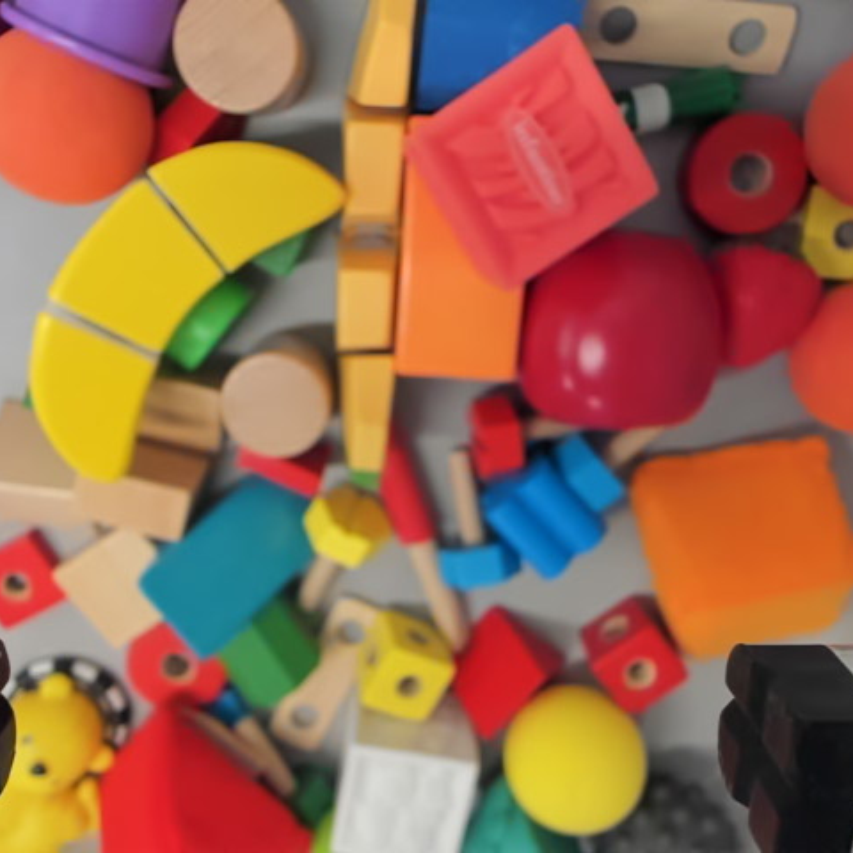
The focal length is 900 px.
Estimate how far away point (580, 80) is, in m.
0.26
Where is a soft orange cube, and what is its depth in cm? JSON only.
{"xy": [756, 555], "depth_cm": 36.6}
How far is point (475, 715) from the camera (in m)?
0.41
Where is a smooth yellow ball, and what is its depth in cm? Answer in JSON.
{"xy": [574, 747], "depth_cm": 38.7}
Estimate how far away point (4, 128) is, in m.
0.30
